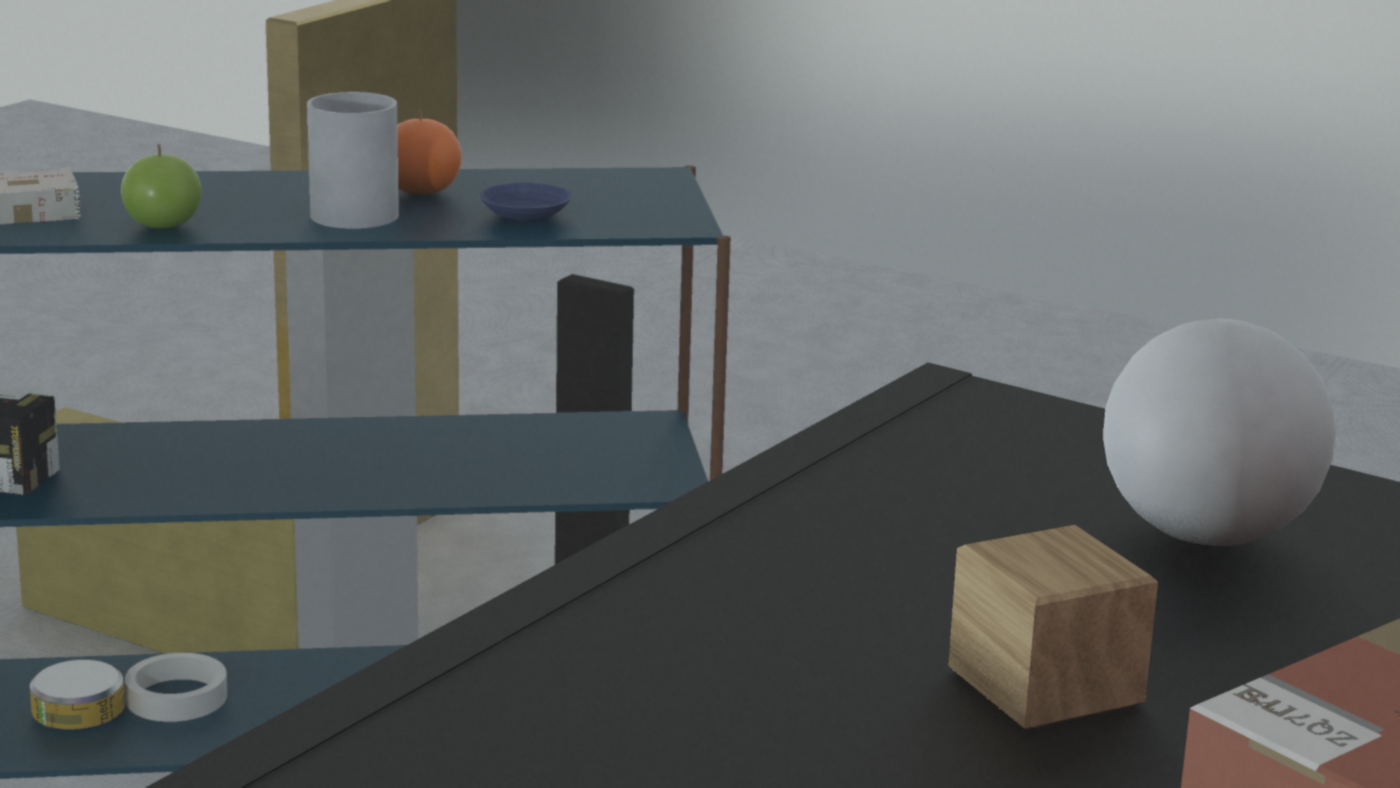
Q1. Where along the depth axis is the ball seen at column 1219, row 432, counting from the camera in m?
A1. 0.579m from the camera.

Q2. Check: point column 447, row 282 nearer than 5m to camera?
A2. yes

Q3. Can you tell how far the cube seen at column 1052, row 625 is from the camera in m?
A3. Its depth is about 0.510m.

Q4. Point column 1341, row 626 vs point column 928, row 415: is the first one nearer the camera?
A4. yes

